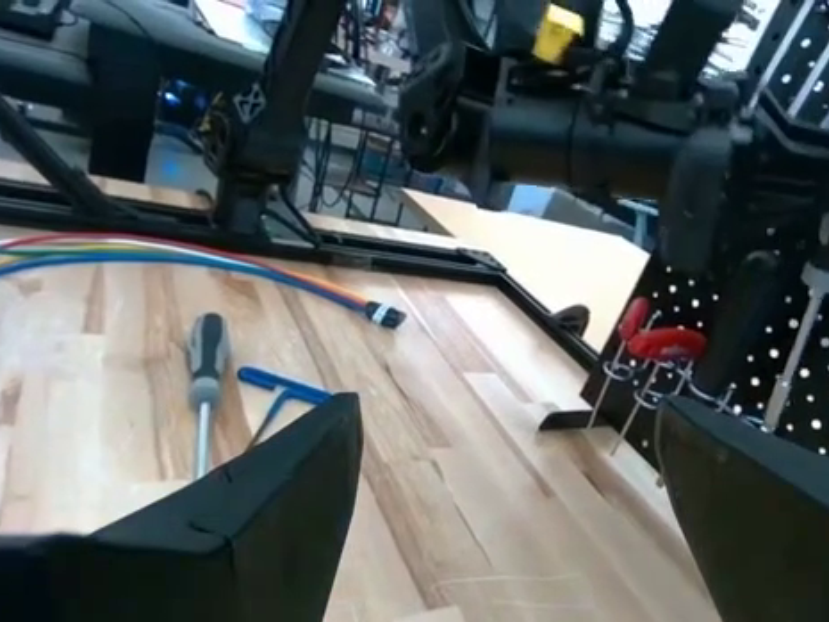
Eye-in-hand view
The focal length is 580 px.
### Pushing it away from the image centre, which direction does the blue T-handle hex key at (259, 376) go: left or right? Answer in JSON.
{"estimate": "left"}

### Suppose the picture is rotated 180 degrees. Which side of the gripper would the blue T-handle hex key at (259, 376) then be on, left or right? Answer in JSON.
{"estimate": "right"}

